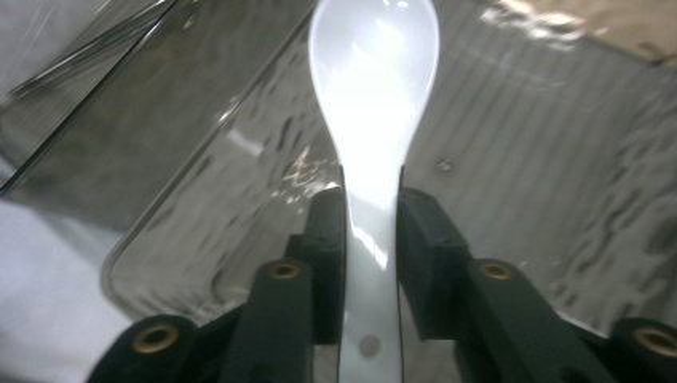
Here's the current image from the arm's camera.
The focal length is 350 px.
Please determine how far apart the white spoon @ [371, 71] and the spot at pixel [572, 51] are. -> approx. 18.7cm
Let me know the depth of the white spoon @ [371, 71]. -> approx. 8.9cm
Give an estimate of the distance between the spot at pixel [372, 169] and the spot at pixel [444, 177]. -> approx. 11.7cm
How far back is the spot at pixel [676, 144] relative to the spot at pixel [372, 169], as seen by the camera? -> approx. 9.8cm
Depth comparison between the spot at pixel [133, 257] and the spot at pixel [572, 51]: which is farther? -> the spot at pixel [572, 51]
